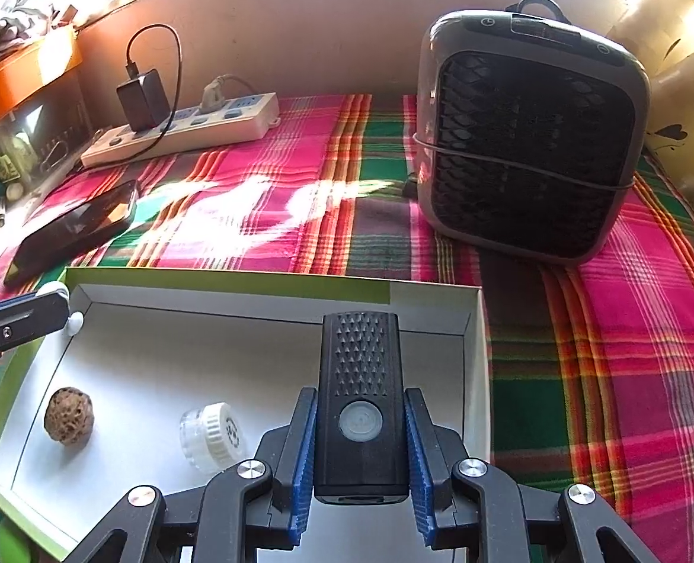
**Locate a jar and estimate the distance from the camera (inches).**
(x=211, y=434), 4.7 inches

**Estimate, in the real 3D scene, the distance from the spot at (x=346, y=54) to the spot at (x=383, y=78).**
Roughly 2.2 inches

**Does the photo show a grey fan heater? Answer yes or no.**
Yes

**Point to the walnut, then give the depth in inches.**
(x=68, y=418), 5.0 inches

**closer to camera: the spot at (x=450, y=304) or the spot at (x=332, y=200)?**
The spot at (x=450, y=304)

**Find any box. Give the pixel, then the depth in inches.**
(x=264, y=299), 6.7 inches

